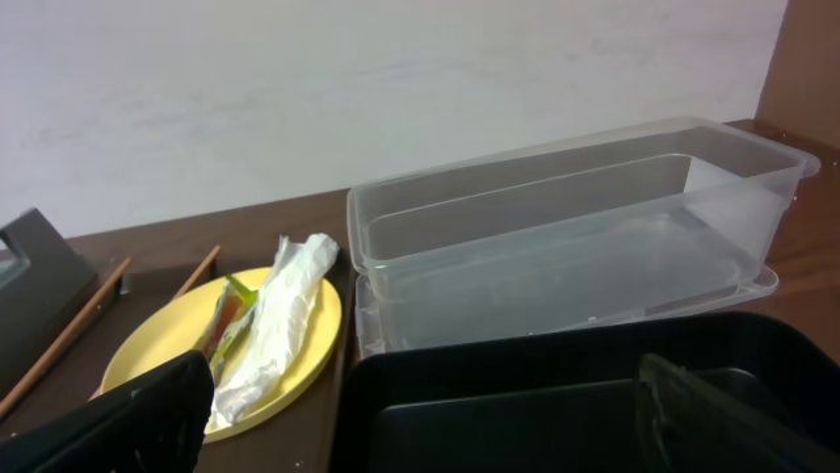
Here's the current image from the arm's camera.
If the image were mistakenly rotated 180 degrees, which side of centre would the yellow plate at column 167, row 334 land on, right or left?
Right
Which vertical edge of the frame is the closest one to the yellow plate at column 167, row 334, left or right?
Left
